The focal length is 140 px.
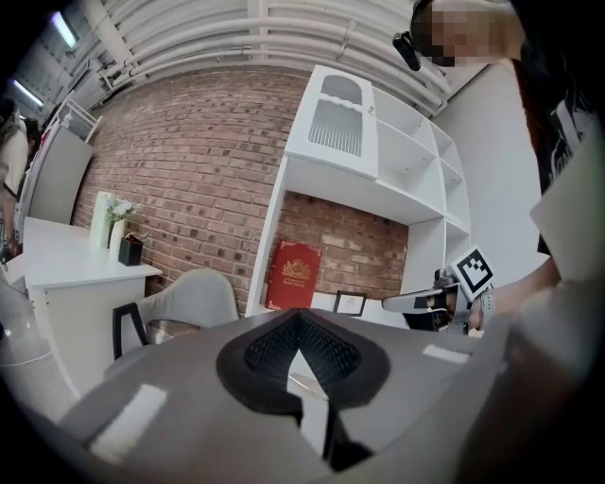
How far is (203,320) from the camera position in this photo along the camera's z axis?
1.770 feet

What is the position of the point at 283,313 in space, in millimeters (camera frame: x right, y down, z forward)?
(-13, 55, 99)

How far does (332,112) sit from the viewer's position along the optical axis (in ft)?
1.365

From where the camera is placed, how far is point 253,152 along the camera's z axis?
0.694 meters

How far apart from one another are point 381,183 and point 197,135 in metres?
1.062

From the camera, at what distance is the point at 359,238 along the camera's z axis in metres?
0.732

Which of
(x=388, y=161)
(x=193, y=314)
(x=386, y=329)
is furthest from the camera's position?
(x=388, y=161)

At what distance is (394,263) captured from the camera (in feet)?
2.468

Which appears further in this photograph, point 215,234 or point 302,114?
point 215,234

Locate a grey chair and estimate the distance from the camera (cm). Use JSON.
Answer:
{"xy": [194, 301], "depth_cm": 54.2}

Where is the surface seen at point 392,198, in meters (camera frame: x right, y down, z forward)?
(0.350, -0.161, 0.478)

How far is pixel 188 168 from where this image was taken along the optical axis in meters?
0.641

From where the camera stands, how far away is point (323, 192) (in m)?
0.584

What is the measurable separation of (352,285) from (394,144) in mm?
747

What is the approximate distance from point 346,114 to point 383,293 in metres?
0.894

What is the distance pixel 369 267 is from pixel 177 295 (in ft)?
3.194

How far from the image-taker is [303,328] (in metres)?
0.096

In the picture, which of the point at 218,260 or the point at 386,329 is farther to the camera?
the point at 218,260
